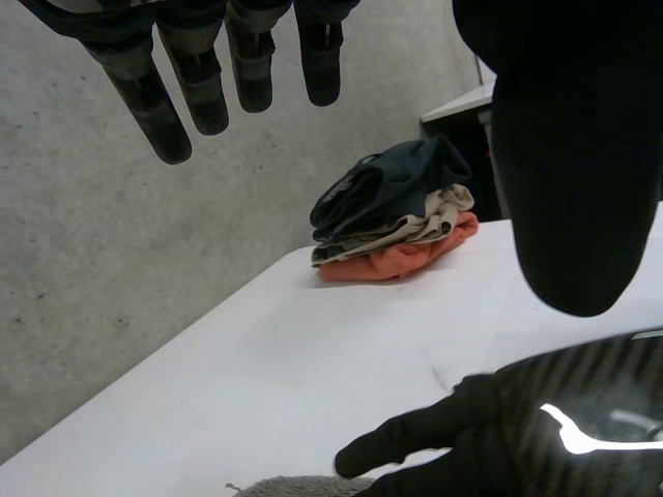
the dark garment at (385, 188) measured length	248 mm
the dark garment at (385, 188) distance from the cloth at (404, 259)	105 mm
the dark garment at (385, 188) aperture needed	95 mm
